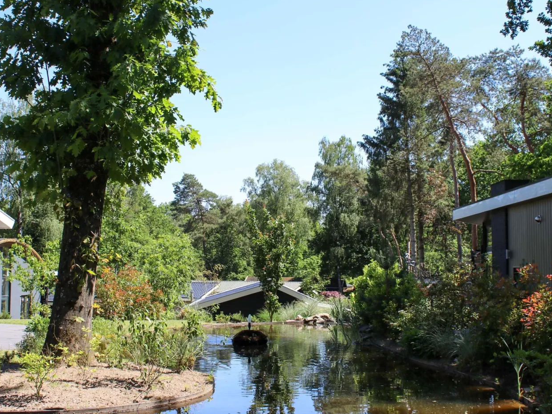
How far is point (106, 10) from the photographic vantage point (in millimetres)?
9857

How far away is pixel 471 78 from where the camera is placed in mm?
26684

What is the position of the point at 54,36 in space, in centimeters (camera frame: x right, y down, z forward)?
(-369, -284, 946)

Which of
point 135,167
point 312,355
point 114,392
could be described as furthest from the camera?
point 312,355

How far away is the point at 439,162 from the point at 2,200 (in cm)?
2637

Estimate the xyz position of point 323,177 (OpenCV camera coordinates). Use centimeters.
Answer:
(370, -232, 4502)

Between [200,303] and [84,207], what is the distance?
20.6 m

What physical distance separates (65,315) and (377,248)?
120 ft

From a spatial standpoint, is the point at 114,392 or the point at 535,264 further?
the point at 535,264

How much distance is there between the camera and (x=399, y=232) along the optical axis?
135ft

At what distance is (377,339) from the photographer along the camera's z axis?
731 inches

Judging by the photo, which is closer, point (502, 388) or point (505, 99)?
point (502, 388)

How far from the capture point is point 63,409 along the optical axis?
7.53 metres

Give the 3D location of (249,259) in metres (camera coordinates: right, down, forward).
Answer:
(-2.45, 4.85, 53.89)

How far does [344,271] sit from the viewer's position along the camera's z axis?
44912 mm

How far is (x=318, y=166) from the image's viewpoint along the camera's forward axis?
44712mm

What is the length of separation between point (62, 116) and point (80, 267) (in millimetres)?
2495

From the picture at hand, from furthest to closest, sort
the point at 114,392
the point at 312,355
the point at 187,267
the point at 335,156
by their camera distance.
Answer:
the point at 335,156
the point at 187,267
the point at 312,355
the point at 114,392

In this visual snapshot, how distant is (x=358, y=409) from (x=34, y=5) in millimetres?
8288

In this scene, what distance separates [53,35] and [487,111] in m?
25.3

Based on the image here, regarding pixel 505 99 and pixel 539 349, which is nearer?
pixel 539 349

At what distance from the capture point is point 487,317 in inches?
433

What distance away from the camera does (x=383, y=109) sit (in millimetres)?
33575
